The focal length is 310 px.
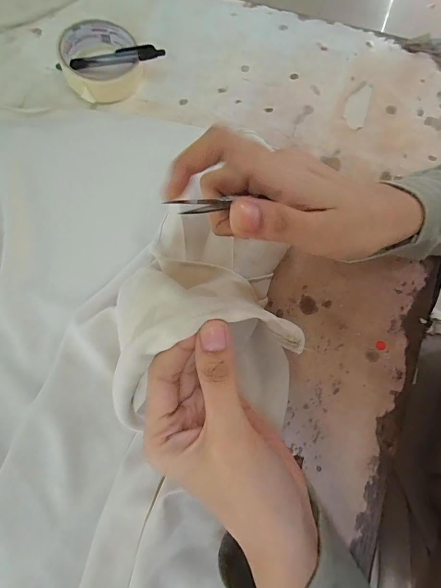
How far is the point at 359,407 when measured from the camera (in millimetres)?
256

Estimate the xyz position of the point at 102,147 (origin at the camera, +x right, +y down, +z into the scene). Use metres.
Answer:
(-0.125, -0.155, 0.333)

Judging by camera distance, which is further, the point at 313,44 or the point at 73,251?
the point at 313,44

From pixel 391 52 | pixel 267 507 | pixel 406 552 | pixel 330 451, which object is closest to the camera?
pixel 267 507

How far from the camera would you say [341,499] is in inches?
9.43

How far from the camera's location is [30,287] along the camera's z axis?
0.932 ft

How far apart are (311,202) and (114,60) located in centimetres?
31.5

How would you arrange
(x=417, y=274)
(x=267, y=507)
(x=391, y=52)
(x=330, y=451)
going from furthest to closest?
1. (x=391, y=52)
2. (x=417, y=274)
3. (x=330, y=451)
4. (x=267, y=507)

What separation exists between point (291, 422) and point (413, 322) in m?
0.139

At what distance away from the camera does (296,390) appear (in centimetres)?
26.4

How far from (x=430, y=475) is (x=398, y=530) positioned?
0.308ft

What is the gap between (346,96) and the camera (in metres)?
0.342

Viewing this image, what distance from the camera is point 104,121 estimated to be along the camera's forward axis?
340 millimetres

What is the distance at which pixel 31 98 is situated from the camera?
0.349 metres

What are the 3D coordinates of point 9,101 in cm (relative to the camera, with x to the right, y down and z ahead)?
(-23.3, -21.3, 34.8)

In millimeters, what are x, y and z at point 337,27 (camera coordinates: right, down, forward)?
(138, -314, 370)

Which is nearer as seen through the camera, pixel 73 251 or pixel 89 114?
pixel 73 251

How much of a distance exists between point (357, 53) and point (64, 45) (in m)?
0.326

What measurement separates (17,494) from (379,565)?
0.348 m

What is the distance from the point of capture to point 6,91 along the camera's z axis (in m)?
0.353

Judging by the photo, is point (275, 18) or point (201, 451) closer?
point (201, 451)

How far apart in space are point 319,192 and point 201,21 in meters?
0.359

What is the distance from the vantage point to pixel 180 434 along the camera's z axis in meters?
0.160
